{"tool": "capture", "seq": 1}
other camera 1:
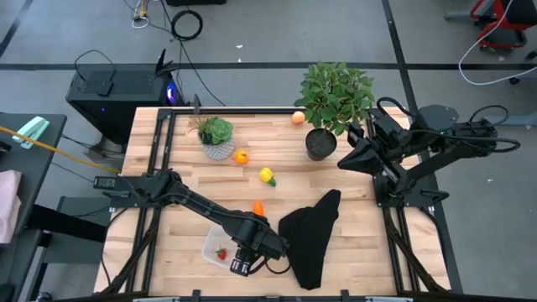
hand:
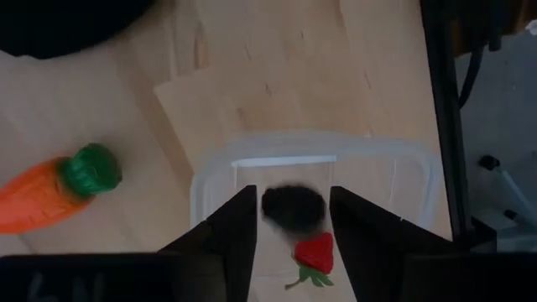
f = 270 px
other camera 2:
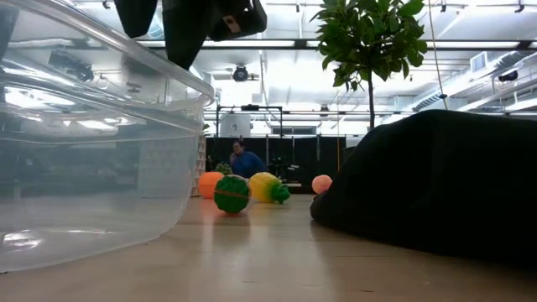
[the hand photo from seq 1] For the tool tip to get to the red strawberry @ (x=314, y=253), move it 2.8cm to the right, 10.6cm down and 9.6cm forward.
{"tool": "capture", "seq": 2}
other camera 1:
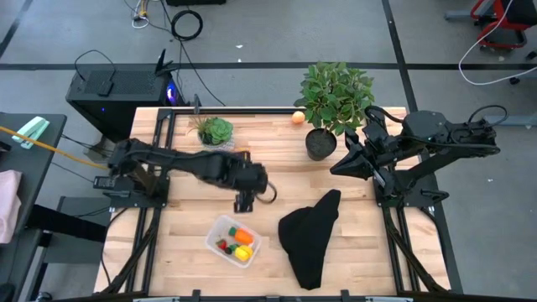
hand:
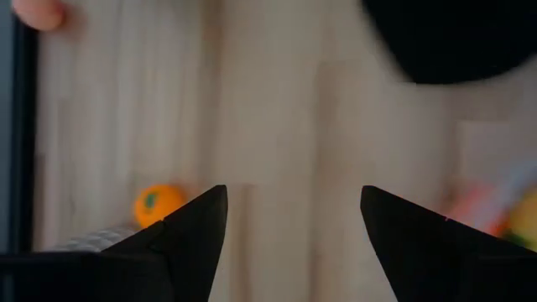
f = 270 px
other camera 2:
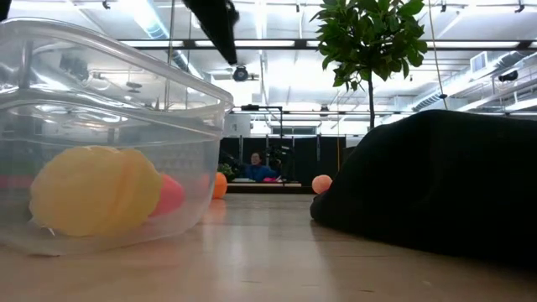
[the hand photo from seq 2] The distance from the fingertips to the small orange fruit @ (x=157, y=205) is 22.7cm.
